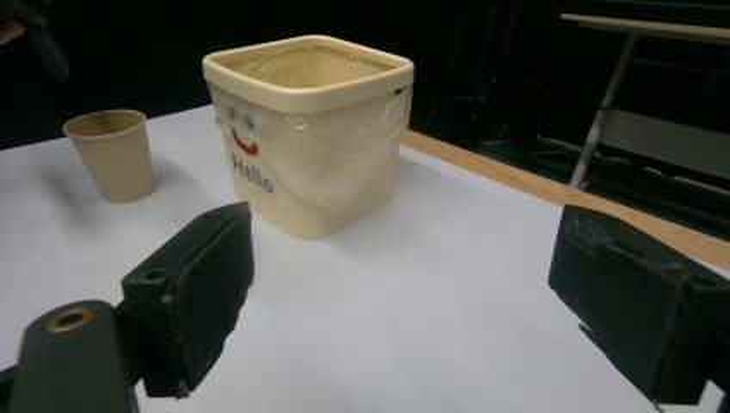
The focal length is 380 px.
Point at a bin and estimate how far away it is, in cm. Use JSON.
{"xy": [310, 198], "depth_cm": 33.2}
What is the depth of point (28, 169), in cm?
45.8
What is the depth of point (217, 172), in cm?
46.8
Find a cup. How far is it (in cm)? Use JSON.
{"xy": [111, 155], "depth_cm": 36.6}
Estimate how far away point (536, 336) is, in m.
0.276
